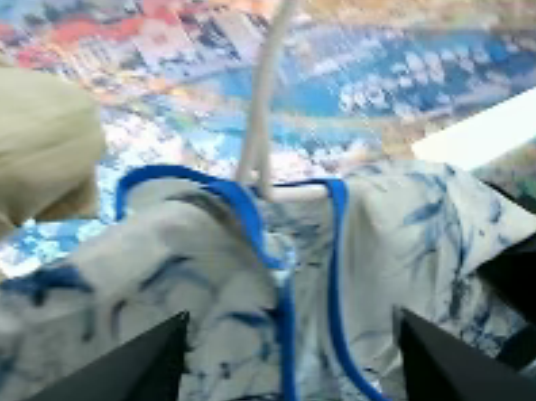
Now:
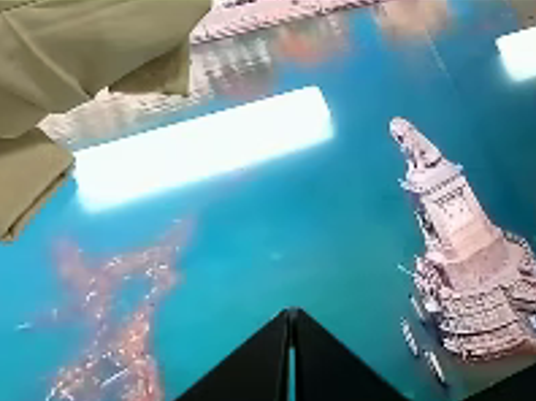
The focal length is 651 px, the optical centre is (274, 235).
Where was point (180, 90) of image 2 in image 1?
[91, 214]
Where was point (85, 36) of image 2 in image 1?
[9, 180]
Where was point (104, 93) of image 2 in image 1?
[30, 224]
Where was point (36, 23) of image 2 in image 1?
out of view
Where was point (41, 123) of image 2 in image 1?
out of view
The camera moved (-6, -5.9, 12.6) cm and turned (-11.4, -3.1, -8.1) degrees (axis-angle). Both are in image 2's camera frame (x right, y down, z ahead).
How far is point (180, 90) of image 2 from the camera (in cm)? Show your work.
In image 1: (91, 214)
Lens distortion: small
Corrected for the turn = (91, 214) rotated by (11.4, 3.1, 8.1) degrees = (138, 59)
Disparity in x = 138 − 180 = -42 px
Pixels from centre = 138 − 274 = -136 px
Depth = (focal length × move right − pixels from centre × move ahead) / disparity = (651 × (-6) − (-136) × 12.6) / (-42) = (-3906 − (-1713.6)) / (-42) = -2192.4 / (-42) = 52.2 cm
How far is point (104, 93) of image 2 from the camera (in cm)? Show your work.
In image 1: (30, 224)
Lens distortion: small
Corrected for the turn = (30, 224) rotated by (11.4, 3.1, 8.1) degrees = (76, 61)
Disparity in y = 61 − 93 = -32 px
Pixels from centre = 61 − 235 = -174 px
Depth = (focal length × move down − pixels from centre × move ahead) / disparity = (651 × (-5.9) − (-174) × 12.6) / (-32) = (-3840.9 − (-2192.4)) / (-32) = -1648.5 / (-32) = 51.5 cm
